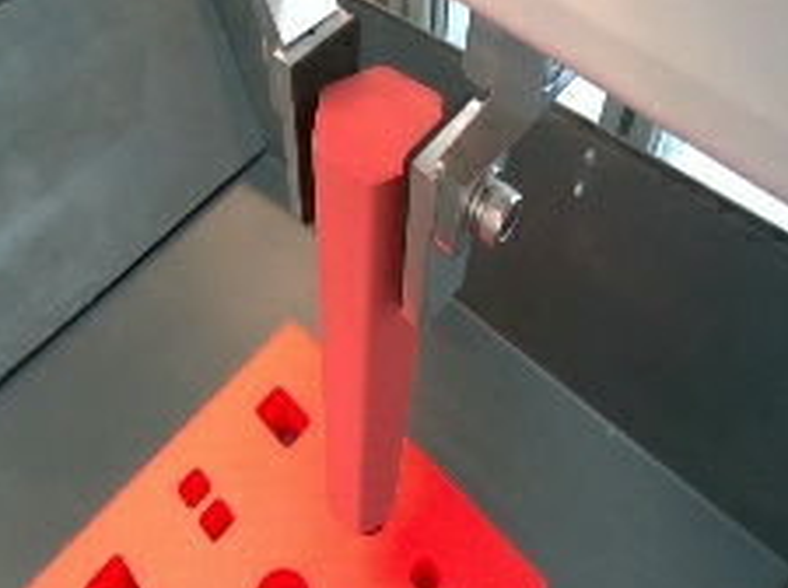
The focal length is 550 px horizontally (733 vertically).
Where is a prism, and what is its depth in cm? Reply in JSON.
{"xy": [369, 295], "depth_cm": 13.8}
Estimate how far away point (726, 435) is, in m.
0.357
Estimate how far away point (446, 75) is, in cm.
37.0
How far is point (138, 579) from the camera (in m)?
0.335
